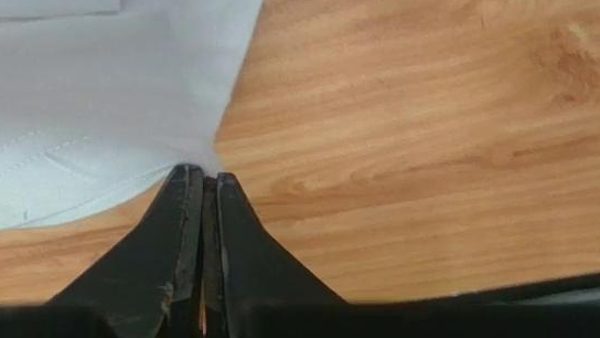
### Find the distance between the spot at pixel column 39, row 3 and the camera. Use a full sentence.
The depth at the spot at pixel column 39, row 3 is 297 mm.

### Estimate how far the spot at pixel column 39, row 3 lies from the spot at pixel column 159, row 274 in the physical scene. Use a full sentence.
Between the spot at pixel column 159, row 274 and the spot at pixel column 39, row 3, the distance is 245 mm.

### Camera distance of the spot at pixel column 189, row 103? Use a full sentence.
The spot at pixel column 189, row 103 lies at roughly 319 mm from the camera.

